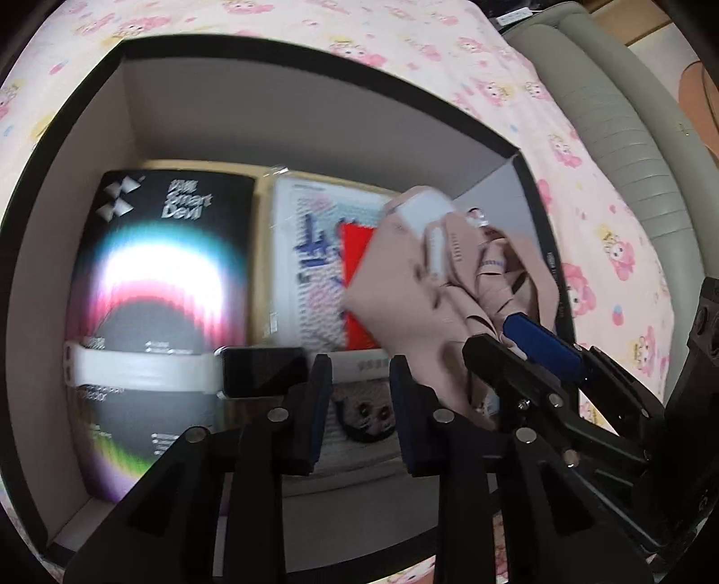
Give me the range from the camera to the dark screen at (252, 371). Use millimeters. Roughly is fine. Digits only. 114
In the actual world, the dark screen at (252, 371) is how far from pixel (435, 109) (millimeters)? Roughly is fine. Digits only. 188
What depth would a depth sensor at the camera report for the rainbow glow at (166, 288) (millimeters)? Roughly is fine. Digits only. 110
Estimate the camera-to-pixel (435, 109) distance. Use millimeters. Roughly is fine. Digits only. 148
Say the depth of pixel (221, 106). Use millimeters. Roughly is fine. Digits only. 125
